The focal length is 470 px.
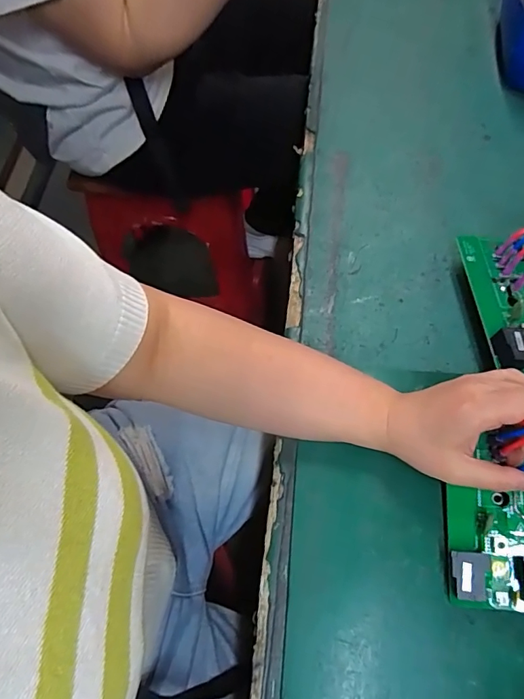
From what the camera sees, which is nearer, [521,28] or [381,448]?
[381,448]

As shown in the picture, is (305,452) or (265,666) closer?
(265,666)

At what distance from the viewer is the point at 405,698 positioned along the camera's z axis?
30.4 cm

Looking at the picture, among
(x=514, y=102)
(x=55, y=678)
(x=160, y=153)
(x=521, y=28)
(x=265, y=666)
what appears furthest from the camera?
(x=160, y=153)

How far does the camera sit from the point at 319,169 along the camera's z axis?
544mm

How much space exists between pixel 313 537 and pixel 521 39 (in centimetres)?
62.1

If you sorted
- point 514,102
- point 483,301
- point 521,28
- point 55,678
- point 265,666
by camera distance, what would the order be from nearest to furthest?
point 55,678
point 265,666
point 483,301
point 521,28
point 514,102

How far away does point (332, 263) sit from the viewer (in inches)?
19.05

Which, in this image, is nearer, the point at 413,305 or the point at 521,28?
the point at 413,305

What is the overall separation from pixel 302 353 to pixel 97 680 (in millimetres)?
245

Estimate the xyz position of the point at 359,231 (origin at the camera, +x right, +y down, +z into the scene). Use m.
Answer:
(0.108, -0.124, 0.502)

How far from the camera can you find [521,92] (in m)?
0.609

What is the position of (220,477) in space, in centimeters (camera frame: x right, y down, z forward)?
(-4.4, 15.2, 55.5)

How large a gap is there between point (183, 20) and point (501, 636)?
71.4 centimetres

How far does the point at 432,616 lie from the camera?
0.327m

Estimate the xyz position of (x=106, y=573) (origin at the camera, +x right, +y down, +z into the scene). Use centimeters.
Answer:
(-8.0, 12.1, 25.7)

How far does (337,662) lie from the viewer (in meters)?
0.318

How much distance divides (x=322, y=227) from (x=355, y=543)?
319 mm

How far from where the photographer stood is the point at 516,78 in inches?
23.40

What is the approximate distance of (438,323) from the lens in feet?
1.464

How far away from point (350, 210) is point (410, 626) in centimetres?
40.2

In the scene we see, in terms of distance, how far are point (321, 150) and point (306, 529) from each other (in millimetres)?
424

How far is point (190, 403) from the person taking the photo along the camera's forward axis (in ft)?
1.245
